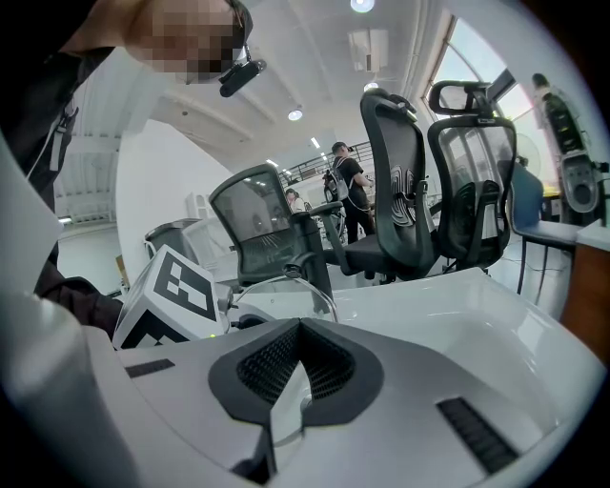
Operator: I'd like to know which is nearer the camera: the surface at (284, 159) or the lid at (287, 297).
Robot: The lid at (287, 297)
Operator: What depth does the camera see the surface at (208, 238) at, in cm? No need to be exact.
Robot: 97 centimeters
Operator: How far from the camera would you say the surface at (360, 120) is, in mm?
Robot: 4069 millimeters
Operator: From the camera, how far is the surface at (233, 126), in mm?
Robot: 3976 millimeters
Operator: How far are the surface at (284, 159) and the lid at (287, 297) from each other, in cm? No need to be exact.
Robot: 636 centimeters
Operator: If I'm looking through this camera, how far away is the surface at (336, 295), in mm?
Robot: 300 millimeters
